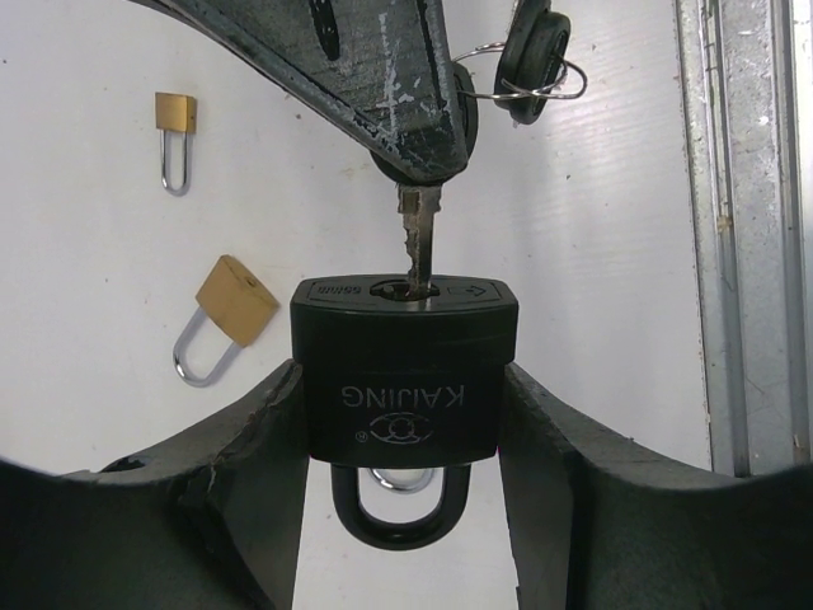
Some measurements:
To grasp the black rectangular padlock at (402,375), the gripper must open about 5 centimetres.
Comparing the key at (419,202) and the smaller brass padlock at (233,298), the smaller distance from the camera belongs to the key.
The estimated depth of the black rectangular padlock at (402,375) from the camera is 12 centimetres.
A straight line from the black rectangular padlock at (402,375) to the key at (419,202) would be 4 centimetres long.
